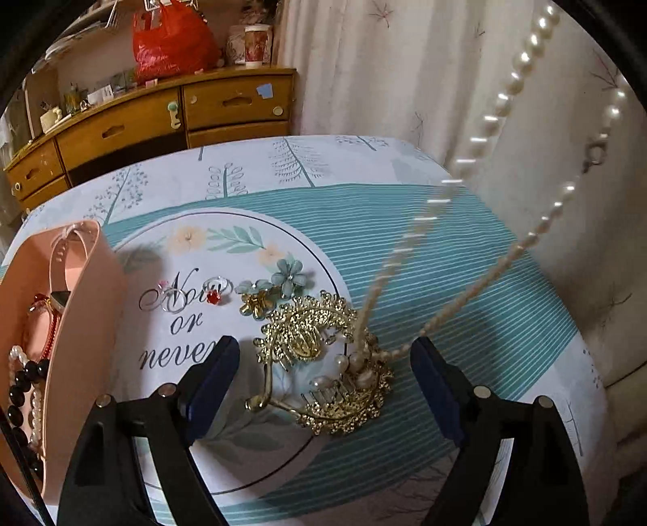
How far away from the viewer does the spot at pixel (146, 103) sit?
Close to 18 inches.
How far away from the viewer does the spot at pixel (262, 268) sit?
Close to 6 inches.
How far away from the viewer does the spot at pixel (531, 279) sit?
Close to 7 inches.
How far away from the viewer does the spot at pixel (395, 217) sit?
Close to 8 inches.
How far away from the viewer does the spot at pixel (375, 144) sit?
Close to 13 inches.
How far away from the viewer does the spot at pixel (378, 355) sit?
Close to 5 inches.
